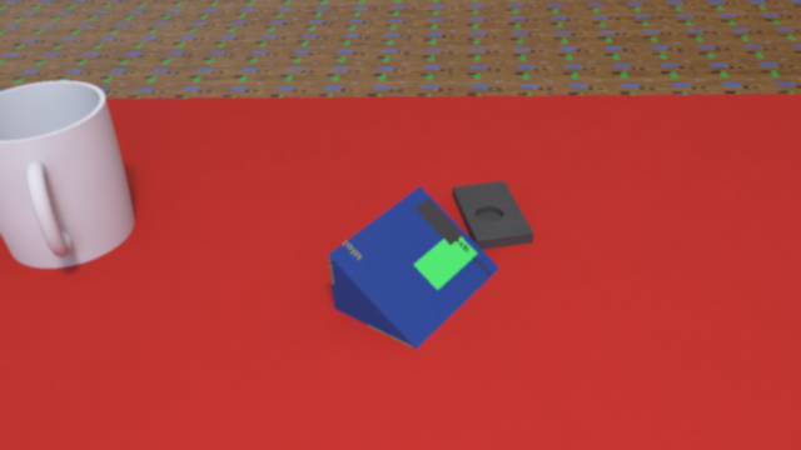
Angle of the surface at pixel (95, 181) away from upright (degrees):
1°
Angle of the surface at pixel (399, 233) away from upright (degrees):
56°
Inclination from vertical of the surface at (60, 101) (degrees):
0°
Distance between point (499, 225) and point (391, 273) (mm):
100mm
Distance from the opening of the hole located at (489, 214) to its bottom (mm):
5mm
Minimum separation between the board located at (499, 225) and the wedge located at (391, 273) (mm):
7mm
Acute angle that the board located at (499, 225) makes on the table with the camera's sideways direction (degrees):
80°
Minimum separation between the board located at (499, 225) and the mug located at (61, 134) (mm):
230mm
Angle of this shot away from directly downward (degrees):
56°
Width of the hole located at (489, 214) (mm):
20mm
